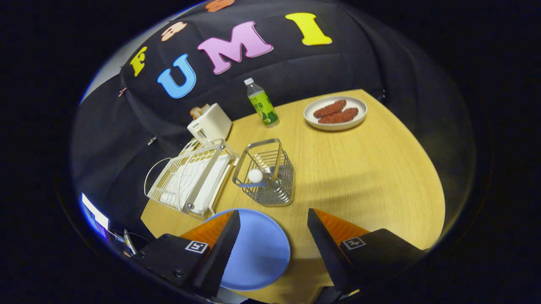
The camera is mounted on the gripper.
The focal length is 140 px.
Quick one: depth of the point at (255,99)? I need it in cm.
~39.6 cm
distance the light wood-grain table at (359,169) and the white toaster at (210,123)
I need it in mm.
~509 mm
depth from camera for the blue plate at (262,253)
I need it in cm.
~17.2 cm
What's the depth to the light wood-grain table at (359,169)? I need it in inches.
~8.8 in
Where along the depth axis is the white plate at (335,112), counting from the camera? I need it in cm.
~36.3 cm
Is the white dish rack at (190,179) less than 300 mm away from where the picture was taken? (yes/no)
no
